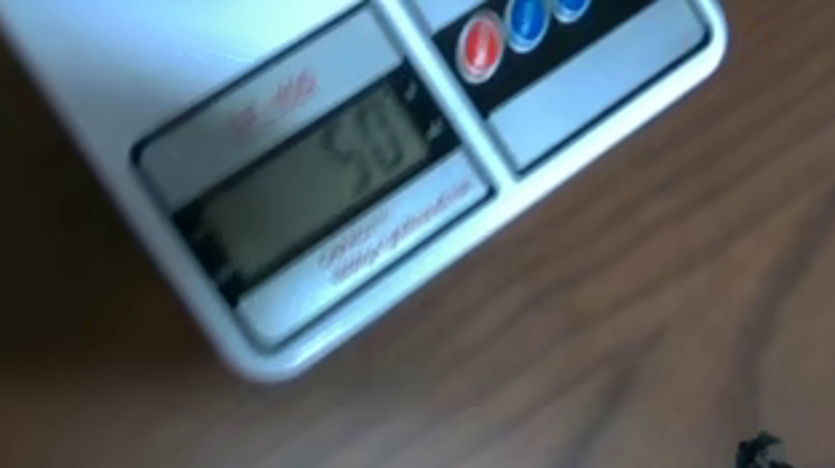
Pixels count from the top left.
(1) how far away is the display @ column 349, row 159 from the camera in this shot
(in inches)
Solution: around 8 inches
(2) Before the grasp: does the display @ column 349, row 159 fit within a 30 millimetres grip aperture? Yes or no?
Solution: yes
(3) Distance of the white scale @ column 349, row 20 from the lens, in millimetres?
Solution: around 203 millimetres
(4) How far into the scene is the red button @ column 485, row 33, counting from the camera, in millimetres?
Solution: around 209 millimetres
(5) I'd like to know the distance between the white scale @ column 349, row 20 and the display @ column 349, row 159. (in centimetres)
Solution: around 3 centimetres
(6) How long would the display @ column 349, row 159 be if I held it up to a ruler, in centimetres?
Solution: around 5 centimetres
